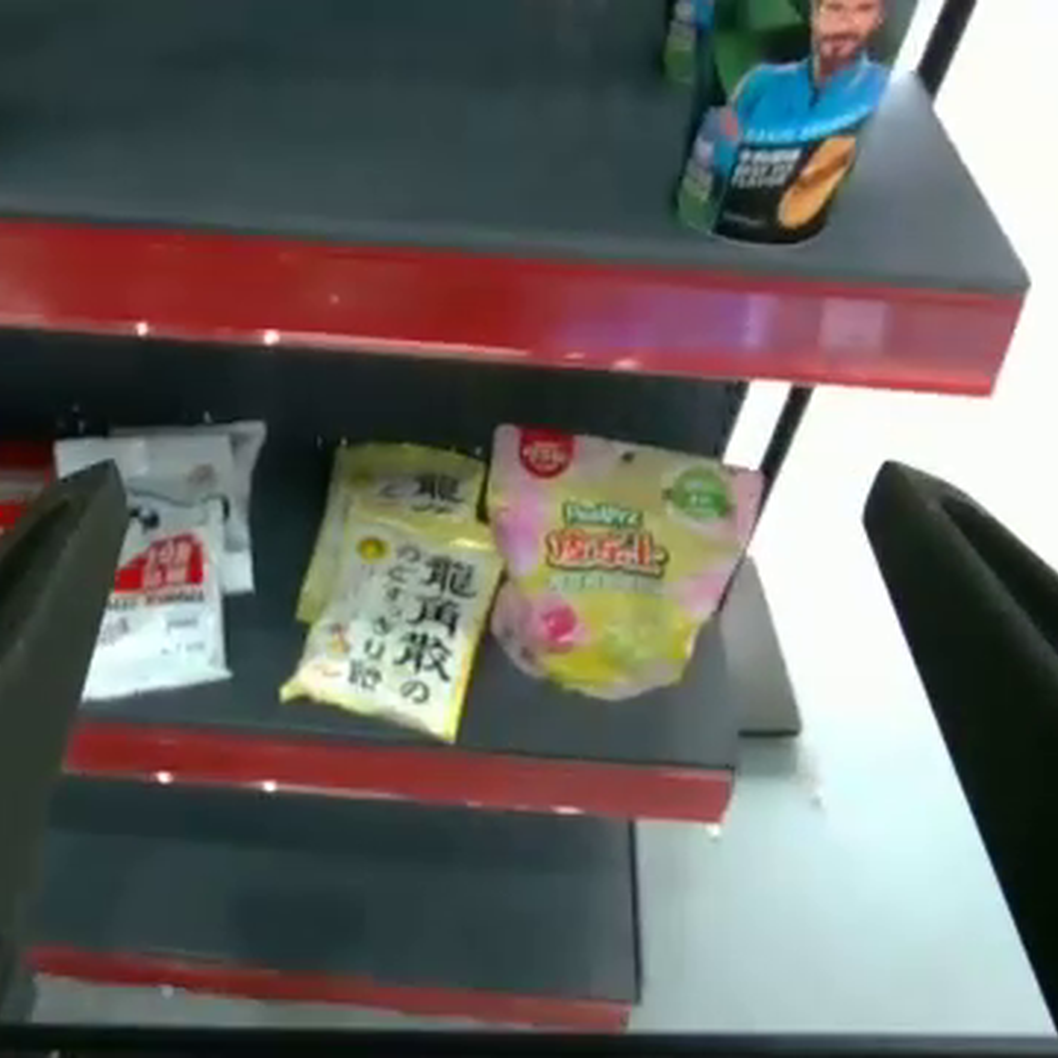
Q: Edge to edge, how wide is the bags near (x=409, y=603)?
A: 117 millimeters
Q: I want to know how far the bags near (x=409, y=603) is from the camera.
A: 750 millimeters
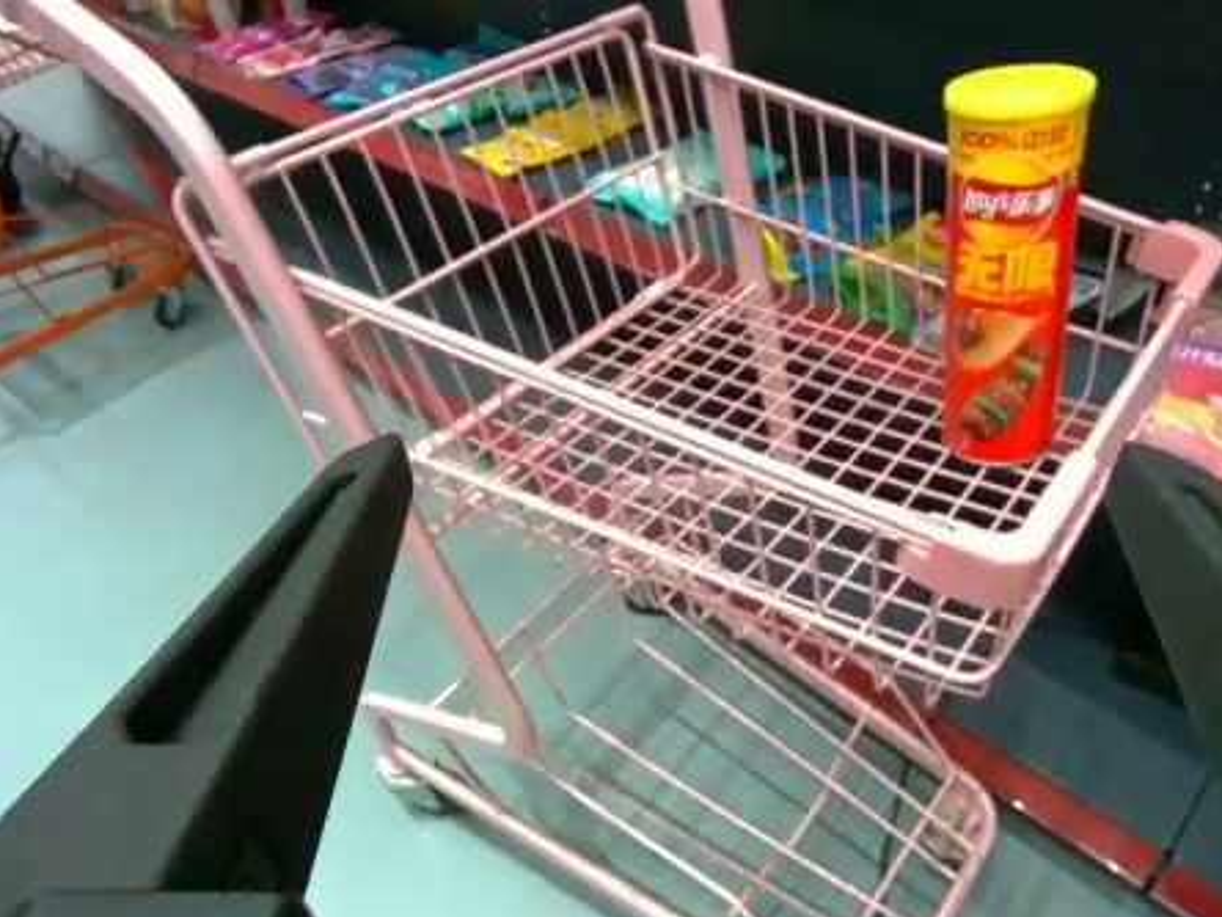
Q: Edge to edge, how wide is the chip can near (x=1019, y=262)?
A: 61 millimeters
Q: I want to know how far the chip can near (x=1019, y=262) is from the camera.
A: 447 millimeters
